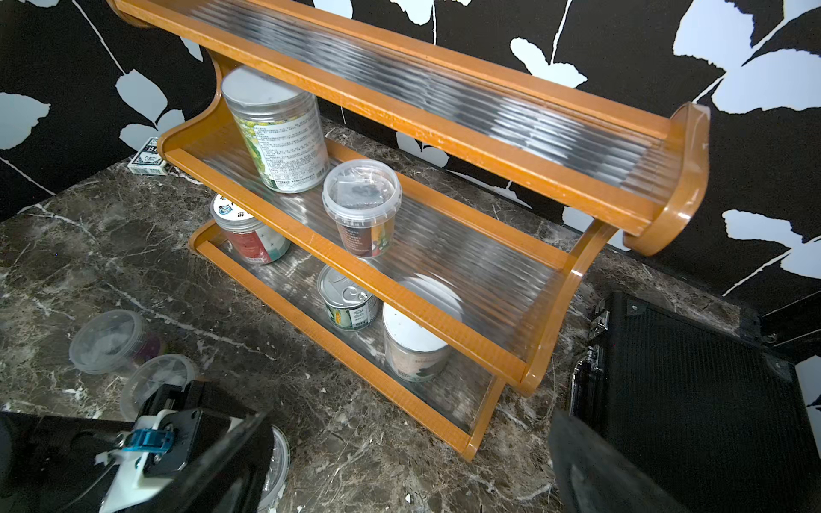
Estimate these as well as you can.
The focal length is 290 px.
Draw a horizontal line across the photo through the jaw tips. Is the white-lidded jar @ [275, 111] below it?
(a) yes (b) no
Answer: b
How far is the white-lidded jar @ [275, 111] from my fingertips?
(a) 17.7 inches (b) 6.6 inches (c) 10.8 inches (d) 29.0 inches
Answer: c
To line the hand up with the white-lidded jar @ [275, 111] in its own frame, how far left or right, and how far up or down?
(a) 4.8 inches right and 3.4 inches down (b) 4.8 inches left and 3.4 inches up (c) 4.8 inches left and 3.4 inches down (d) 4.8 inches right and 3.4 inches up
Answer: b
